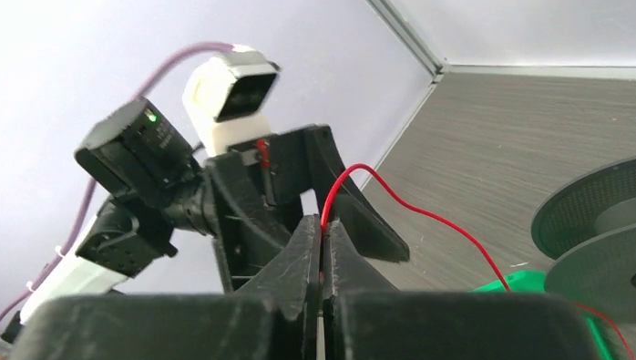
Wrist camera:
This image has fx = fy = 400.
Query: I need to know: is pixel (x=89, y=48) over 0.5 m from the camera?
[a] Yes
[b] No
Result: a
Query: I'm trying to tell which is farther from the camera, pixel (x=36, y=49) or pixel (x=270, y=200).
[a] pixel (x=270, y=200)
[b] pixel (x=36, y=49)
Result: b
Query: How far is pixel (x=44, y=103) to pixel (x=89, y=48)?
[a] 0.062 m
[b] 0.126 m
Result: b
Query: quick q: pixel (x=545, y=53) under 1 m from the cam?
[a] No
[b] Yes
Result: b
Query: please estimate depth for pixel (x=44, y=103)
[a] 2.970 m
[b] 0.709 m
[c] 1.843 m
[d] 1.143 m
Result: b
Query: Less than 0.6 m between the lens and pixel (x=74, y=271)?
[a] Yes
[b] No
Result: a
